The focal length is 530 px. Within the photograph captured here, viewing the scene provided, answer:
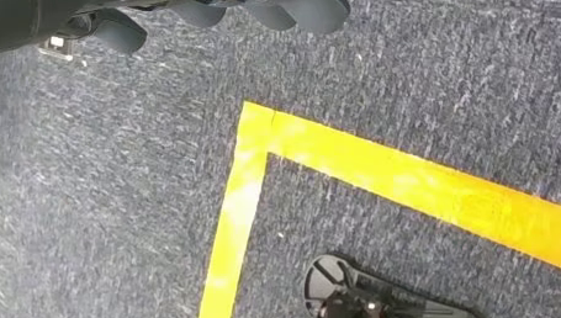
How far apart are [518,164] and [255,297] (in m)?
0.290

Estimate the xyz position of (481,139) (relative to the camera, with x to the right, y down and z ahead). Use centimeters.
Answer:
(15.8, -1.5, 44.7)

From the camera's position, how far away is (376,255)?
1.637 feet

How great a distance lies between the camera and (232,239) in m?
0.584

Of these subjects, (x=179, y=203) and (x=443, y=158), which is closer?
(x=443, y=158)

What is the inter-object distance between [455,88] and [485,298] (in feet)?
0.568

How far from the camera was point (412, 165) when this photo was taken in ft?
1.561

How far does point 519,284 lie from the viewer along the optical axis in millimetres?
441

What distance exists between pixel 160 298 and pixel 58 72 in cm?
35.1

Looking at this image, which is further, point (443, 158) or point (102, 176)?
point (102, 176)

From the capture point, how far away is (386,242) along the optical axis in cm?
49.3

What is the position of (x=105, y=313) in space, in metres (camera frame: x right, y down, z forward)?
(-0.244, 0.216, 0.715)

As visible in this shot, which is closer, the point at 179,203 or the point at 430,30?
the point at 430,30

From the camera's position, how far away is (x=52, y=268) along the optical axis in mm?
772

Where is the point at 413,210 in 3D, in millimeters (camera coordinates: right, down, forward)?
(113, 44, 478)

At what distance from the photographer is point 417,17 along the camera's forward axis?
0.463m

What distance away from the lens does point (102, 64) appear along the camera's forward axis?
672 millimetres

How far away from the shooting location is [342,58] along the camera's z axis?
0.500m

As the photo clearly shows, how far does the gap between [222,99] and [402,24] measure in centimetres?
20.4

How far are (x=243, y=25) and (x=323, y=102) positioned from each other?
12.3cm

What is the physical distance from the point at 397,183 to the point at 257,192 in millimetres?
149
